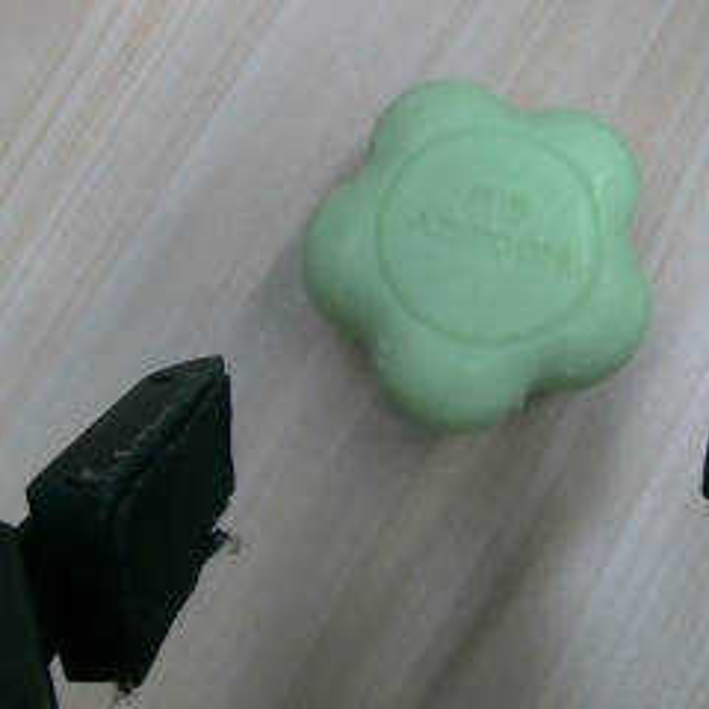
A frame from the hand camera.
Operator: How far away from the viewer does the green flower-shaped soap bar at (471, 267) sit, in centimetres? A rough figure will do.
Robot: Its depth is about 11 centimetres.
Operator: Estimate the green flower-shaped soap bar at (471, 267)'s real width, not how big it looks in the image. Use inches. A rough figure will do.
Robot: The green flower-shaped soap bar at (471, 267): about 2 inches.
